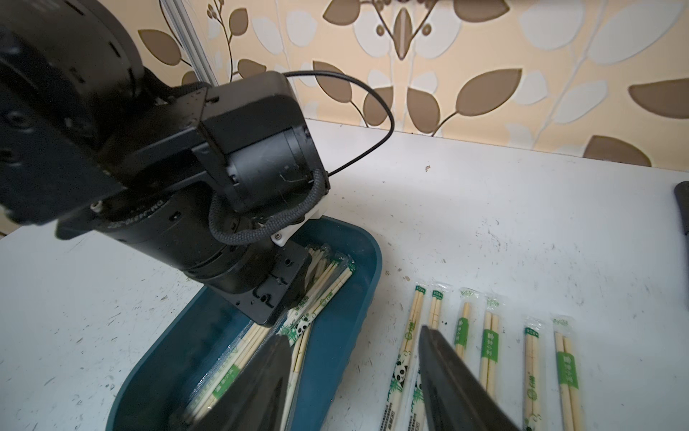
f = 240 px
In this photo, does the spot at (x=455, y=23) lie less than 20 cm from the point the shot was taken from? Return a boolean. false
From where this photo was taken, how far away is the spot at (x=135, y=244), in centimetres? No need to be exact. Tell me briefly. 12 cm, roughly.
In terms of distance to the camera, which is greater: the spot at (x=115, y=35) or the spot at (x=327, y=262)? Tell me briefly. That would be the spot at (x=327, y=262).
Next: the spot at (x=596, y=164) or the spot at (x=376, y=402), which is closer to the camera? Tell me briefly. Should be the spot at (x=376, y=402).
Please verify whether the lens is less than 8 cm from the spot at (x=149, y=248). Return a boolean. false
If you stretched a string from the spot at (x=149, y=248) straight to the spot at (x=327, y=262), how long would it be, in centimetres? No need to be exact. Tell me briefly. Estimated: 22 cm.
